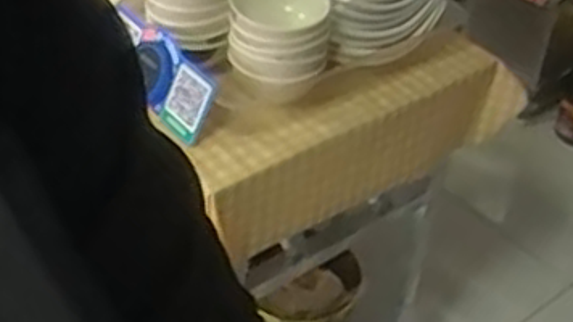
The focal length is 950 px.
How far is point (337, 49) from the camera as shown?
124.7 cm

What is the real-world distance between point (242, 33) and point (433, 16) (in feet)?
0.89

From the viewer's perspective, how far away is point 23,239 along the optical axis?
222mm

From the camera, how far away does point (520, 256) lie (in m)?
2.25

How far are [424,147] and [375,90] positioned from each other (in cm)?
13.8

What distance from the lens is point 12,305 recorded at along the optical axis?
0.733 feet

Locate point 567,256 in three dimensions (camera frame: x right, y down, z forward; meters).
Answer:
(0.677, 0.229, 2.309)

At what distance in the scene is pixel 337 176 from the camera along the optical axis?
125.8cm

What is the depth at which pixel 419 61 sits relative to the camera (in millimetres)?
1301

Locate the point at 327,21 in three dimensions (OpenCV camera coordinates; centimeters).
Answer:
(5.2, -17.8, 120.4)

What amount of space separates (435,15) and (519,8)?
1160 mm

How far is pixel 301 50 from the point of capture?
1.17 metres

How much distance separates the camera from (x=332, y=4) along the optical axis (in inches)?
47.10

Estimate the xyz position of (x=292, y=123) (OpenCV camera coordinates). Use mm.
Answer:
(7, -48, 1197)

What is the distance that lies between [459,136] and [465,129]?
14 mm

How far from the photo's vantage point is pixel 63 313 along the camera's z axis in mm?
233
